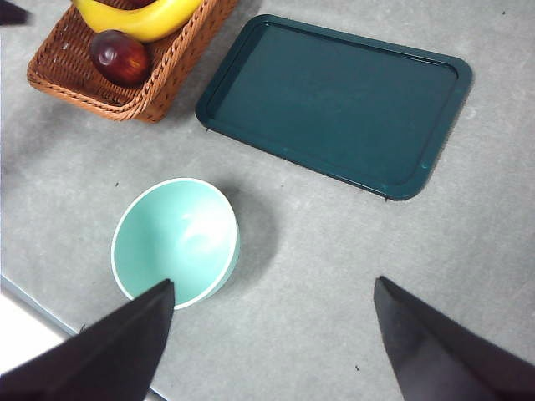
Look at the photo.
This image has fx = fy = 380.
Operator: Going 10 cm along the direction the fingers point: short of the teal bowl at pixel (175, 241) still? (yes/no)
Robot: yes
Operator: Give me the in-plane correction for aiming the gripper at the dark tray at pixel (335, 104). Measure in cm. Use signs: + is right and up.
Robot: [+6.5, +2.1]
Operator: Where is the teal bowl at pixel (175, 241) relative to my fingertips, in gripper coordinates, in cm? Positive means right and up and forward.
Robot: [-10.1, -10.9, +24.2]
